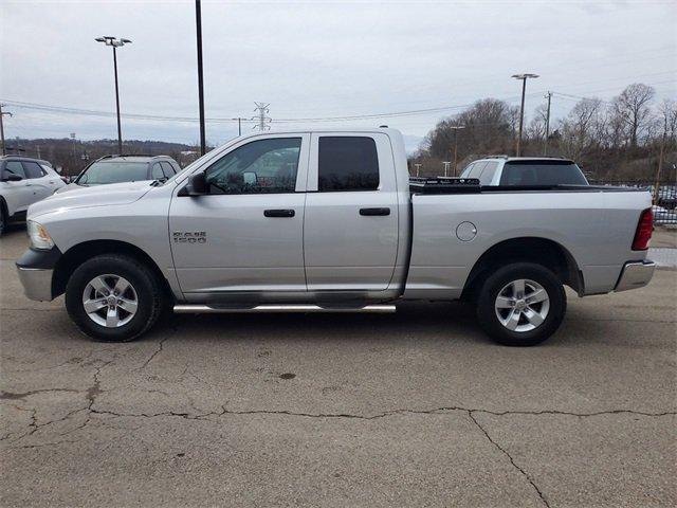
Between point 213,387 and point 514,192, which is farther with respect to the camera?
point 514,192

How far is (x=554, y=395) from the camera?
4.01 metres

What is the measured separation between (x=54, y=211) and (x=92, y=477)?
290cm

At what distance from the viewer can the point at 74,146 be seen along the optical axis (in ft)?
172

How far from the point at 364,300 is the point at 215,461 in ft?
7.81

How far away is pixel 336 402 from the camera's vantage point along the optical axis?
152 inches

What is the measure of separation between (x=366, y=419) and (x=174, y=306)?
2.49m

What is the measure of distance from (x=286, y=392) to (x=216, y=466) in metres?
1.06

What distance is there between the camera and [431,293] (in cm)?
509

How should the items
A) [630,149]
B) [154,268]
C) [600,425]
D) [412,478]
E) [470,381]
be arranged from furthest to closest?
[630,149] > [154,268] > [470,381] > [600,425] > [412,478]

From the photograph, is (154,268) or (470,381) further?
(154,268)

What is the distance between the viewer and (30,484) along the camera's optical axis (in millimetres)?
2855

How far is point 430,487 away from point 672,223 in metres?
16.3

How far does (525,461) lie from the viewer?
311 centimetres

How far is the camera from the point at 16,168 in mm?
12406

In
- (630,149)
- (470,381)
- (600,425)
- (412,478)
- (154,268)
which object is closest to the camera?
(412,478)

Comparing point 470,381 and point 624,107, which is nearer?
point 470,381

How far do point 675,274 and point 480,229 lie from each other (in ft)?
19.8

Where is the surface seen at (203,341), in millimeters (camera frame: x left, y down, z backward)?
(1315, 851, -5133)

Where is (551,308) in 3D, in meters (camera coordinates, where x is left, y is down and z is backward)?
(-2.02, 0.52, -4.98)

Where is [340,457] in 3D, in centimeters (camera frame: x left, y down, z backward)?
(-1, 122, -314)

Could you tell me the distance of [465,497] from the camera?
9.09 feet

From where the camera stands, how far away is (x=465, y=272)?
16.4 feet
